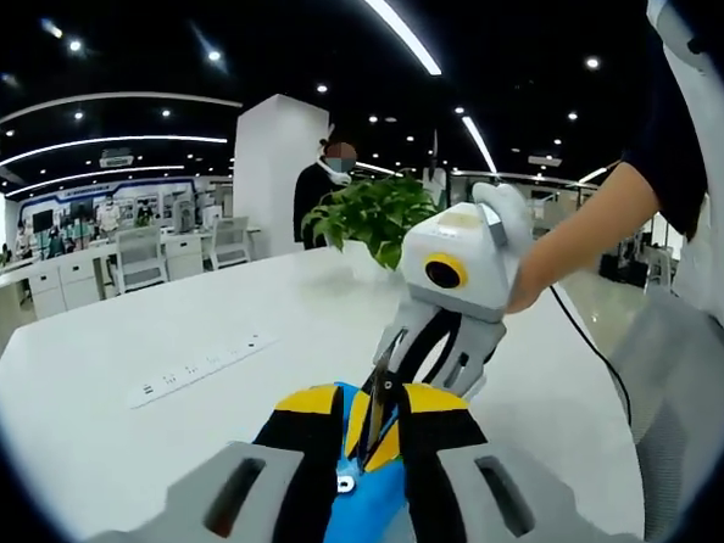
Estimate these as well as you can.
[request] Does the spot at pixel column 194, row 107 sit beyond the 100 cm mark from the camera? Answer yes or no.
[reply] Yes.
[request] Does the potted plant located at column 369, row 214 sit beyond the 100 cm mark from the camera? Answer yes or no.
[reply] No.
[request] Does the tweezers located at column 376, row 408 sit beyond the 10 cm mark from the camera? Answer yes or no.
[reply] Yes.
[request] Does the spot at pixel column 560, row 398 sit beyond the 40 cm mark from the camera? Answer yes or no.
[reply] No.
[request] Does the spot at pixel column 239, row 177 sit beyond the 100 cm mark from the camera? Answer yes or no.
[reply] Yes.
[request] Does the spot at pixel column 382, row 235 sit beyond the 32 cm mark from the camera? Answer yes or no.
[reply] Yes.
